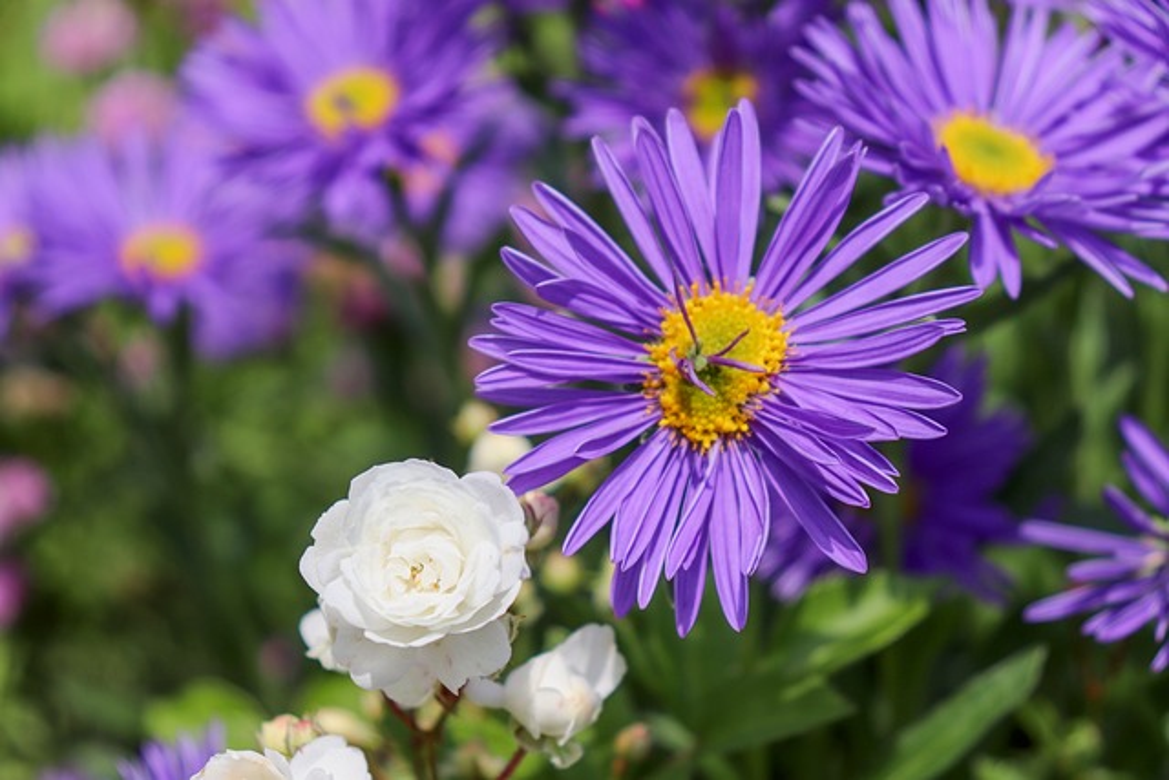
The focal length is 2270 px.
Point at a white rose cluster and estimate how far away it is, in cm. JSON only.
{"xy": [415, 579], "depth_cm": 17.8}
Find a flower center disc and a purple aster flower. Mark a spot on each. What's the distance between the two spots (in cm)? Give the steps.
Flower center disc: pixel (718, 379), depth ≈ 19.6 cm
Purple aster flower: pixel (715, 360), depth ≈ 19.0 cm
Gap in the image plane ≈ 0.2 cm
Depth gap = 19.6 - 19.0 = 0.6 cm
Straight-line distance = √(gap in the image plane² + depth gap²) = √(0.2² + 0.6²) = 0.6 cm
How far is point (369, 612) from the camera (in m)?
0.175
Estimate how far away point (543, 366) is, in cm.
18.8
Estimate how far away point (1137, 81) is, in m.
0.219
